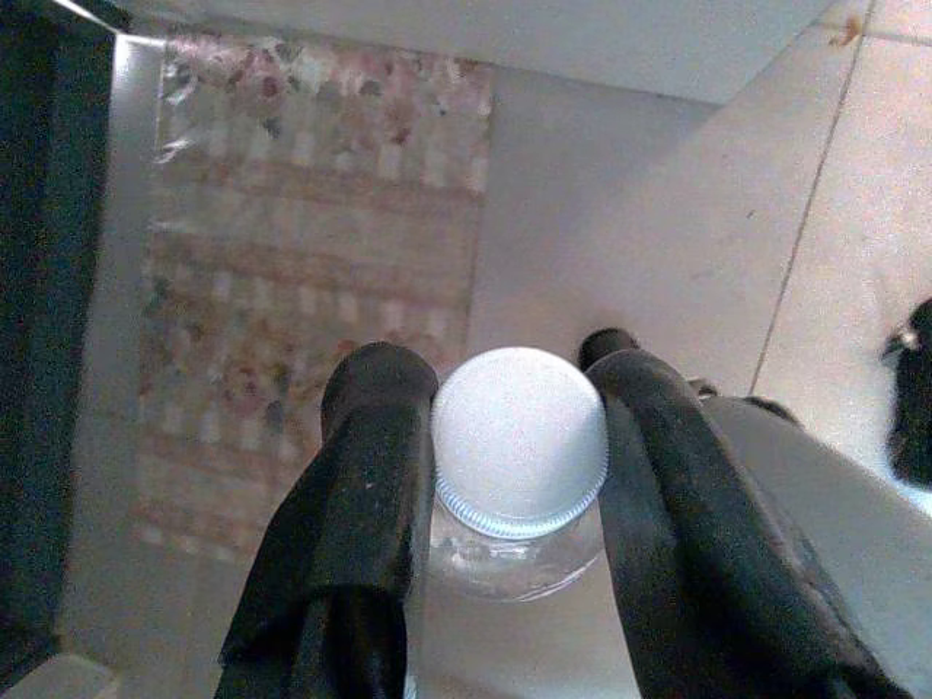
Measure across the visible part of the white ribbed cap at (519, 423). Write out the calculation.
Actual size ≈ 2.8 cm
Edges: (519, 348), (519, 538)
Size in pixels = 538 - 348 = 190 px
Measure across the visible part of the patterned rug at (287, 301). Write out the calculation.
Actual size ≈ 39.0 cm
Edges: (145, 288), (466, 318)
Size in pixels = sqrt((466 - 145)^2 + (318 - 288)^2) = 322 px
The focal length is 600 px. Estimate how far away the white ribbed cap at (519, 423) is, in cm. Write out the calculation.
Depth = focal length * actual size / size in pixels = 600 * 2.8 / 190 = 8.8 cm
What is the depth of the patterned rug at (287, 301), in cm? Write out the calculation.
Depth = focal length * actual size / size in pixels = 600 * 39.0 / 322 = 72.7 cm
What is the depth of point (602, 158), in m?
0.62
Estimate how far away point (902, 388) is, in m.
0.62
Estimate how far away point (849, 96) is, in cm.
58.6
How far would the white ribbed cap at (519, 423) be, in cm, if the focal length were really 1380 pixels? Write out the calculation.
Depth = focal length * actual size / size in pixels = 1380 * 2.8 / 190 = 20.3 cm
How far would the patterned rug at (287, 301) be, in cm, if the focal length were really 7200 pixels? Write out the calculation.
Depth = focal length * actual size / size in pixels = 7200 * 39.0 / 322 = 872.0 cm
